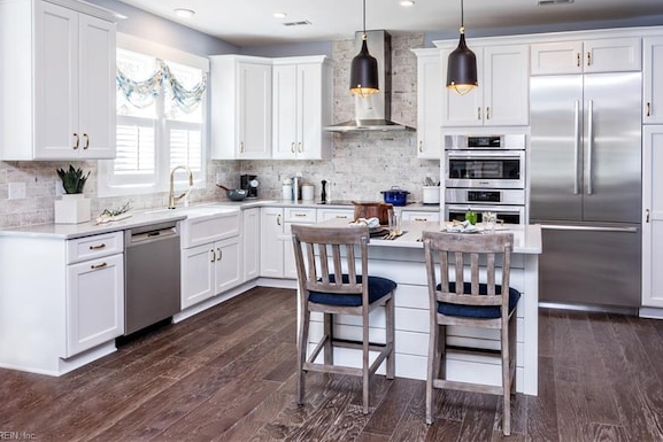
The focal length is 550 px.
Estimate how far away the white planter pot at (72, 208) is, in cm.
387.9
